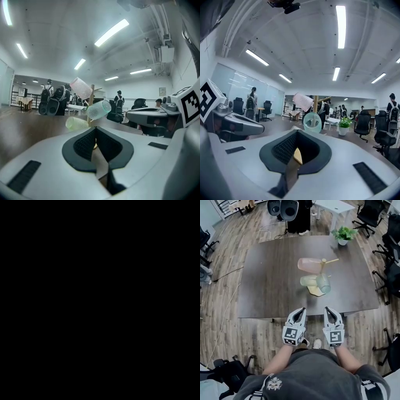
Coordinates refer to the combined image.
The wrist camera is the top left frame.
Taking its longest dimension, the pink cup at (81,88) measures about 10.5 cm.
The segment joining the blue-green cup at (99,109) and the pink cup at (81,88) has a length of 12.5 cm.
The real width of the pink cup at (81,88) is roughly 6.6 cm.
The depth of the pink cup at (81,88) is 26.1 cm.
